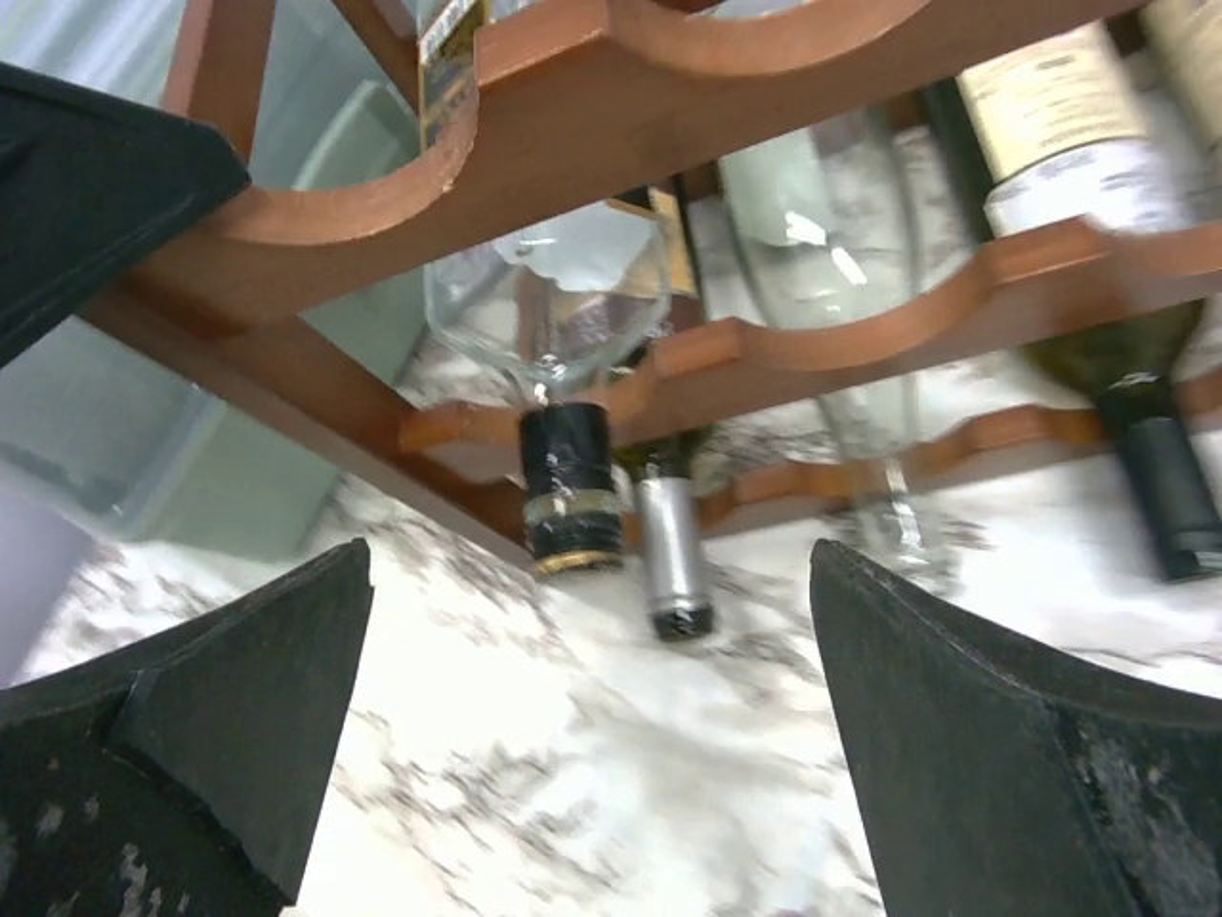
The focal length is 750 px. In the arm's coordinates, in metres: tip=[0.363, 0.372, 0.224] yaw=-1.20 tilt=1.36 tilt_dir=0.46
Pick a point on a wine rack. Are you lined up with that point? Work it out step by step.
Wine rack: at (652, 90)
Where the gripper would land if lowered vertically: (779, 711)
Gap right in the picture ~ 0.031 m (as if seen from straight overhead; perspective puts the point's pixel left of the landing spot)
Gap up in the picture ~ 0.069 m
Picture right, in the arm's axes = (cos(yaw), sin(yaw)) = (cos(-1.20), sin(-1.20)) = (0.362, -0.932)
Picture up, in the arm's axes = (-sin(yaw), cos(yaw)) = (0.932, 0.362)
Move = gap right * picture right + gap up * picture up = 0.031 * (0.362, -0.932) + 0.069 * (0.932, 0.362) = (0.076, -0.004) m
Goal = tip + move = (0.363, 0.372) + (0.076, -0.004) = (0.439, 0.368) m
Length of the move = sqrt(0.076**2 + (-0.004)**2) = 0.076 m
Lined up (within 0.02 m)? 0.076 >= 0.02, so no
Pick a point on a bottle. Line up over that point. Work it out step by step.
Bottle: at (1041, 132)
Where the gripper would land if lowered vertically: (779, 711)
Gap right in the picture ~ 0.141 m
Gap up in the picture ~ 0.196 m
Picture right, in the arm's axes = (cos(yaw), sin(yaw)) = (cos(-1.20), sin(-1.20)) = (0.362, -0.932)
Picture up, in the arm's axes = (-sin(yaw), cos(yaw)) = (0.932, 0.362)
Move = gap right * picture right + gap up * picture up = 0.141 * (0.362, -0.932) + 0.196 * (0.932, 0.362) = (0.234, -0.060) m
Goal = tip + move = (0.363, 0.372) + (0.234, -0.060) = (0.597, 0.312) m
Length of the move = sqrt(0.234**2 + (-0.060)**2) = 0.242 m
Already lined up (within 0.02 m)? 0.242 >= 0.02, so no
